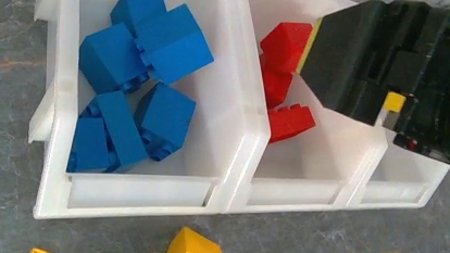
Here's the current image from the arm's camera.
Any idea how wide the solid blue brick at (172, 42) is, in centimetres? 4.2 cm
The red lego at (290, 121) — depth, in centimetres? 35.5 cm
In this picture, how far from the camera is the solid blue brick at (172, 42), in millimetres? 274 mm
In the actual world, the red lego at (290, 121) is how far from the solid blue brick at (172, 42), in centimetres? 13.1 cm
